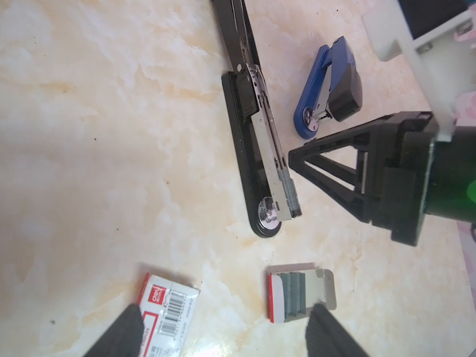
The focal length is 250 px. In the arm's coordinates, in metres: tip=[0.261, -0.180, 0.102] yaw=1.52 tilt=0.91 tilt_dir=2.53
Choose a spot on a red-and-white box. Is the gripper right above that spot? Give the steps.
Red-and-white box: at (167, 299)
Going straight down, the gripper lands at: (148, 290)
Offset right in the image ≈ 0.013 m
Offset up in the image ≈ -0.006 m
Image right, in the arm's axes = (cos(yaw), sin(yaw)) = (cos(1.52), sin(1.52)) = (0.051, 0.999)
Image up, in the arm's axes = (-sin(yaw), cos(yaw)) = (-0.999, 0.051)
Move = offset right · image right + offset up · image up = 0.013 · (0.051, 0.999) + (-0.006) · (-0.999, 0.051) = (0.007, 0.013) m
Target = tip + move = (0.261, -0.180) + (0.007, 0.013) = (0.268, -0.167) m
Distance to move = √(0.007² + 0.013²) = 0.015 m
Lined up (within 0.02 m)? 0.015 < 0.02, so yes
